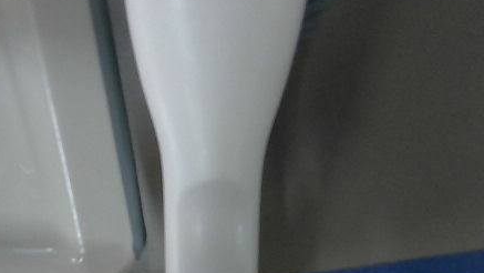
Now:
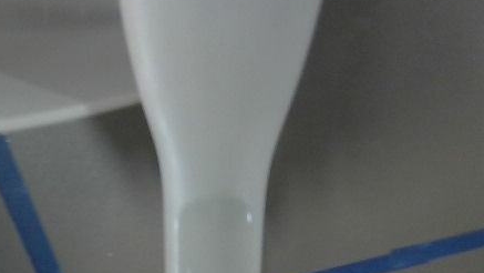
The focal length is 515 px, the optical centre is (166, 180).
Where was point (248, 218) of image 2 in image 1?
moved
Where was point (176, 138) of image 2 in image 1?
moved
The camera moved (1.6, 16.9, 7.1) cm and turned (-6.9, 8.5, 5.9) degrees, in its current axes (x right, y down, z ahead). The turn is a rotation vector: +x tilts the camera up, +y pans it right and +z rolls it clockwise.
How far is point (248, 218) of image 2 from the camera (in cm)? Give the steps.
Match in image 1: it moved, so can't triangulate
Estimated depth ≈ 11.8 cm
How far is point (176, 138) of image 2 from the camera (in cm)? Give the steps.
Match in image 1: it moved, so can't triangulate
Estimated depth ≈ 10.9 cm
